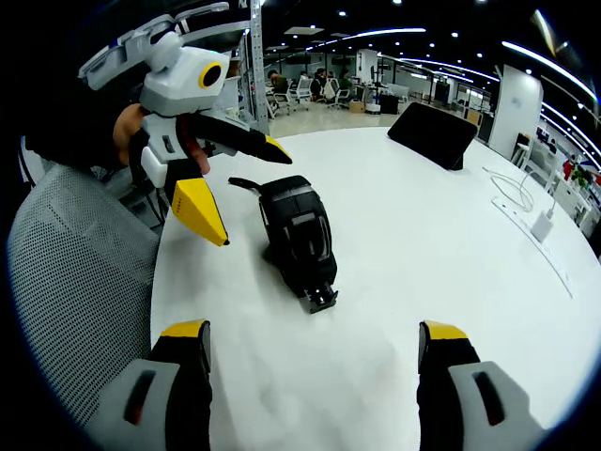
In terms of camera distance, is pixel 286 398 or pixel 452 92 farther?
pixel 452 92

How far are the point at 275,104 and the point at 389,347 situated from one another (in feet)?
17.066

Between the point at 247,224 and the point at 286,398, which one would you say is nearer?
the point at 286,398

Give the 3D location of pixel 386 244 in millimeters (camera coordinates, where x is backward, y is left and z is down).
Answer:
(-213, -90, 15)

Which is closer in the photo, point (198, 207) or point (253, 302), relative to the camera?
point (198, 207)

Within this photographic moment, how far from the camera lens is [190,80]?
107mm

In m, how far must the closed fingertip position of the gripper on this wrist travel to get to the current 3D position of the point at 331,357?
0.040

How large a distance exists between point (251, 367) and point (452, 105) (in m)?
6.762

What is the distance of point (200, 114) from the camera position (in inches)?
6.22

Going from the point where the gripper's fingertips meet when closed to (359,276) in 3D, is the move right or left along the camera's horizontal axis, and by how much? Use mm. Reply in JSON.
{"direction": "right", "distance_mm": 47}

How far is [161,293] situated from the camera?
17.4 cm

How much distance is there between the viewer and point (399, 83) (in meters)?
4.049

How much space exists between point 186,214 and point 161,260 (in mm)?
165

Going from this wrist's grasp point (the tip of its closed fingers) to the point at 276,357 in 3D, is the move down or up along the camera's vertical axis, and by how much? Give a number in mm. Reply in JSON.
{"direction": "down", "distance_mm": 38}

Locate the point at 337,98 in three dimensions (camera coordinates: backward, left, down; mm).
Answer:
(-4143, -758, -3323)

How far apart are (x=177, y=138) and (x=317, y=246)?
5.36 inches

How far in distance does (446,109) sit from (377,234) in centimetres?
647.6

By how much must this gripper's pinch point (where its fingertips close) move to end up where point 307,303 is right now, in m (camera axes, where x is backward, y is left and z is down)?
(-0.044, 0.004, 0.002)

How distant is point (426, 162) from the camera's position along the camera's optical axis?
1.248 ft

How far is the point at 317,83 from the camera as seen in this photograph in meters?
4.212

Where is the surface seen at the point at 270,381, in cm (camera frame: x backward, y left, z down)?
(-11.9, 2.8, 11.4)

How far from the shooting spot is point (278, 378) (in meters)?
0.121

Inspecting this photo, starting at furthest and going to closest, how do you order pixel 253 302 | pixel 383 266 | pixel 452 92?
1. pixel 452 92
2. pixel 383 266
3. pixel 253 302

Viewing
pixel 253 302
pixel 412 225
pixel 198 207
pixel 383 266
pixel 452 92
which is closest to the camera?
pixel 198 207

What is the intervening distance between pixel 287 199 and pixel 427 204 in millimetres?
233

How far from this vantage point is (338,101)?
167.48 inches

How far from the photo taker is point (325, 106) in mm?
4292
